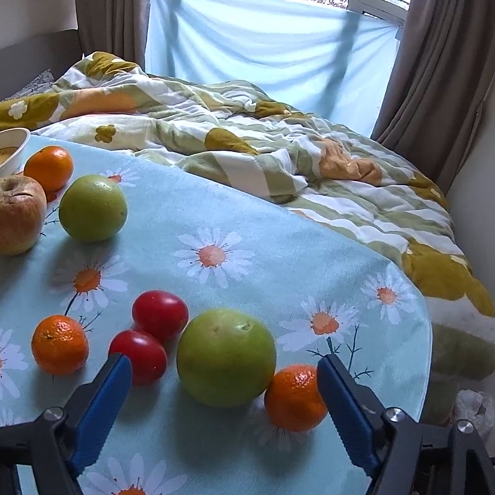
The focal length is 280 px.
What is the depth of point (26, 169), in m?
0.21
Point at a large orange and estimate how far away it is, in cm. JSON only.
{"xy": [294, 403], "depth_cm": 12.5}
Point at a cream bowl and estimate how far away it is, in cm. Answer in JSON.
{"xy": [6, 147], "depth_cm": 29.4}
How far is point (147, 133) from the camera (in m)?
0.65
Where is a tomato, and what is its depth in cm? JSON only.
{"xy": [145, 353], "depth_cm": 13.8}
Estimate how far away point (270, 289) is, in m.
0.20
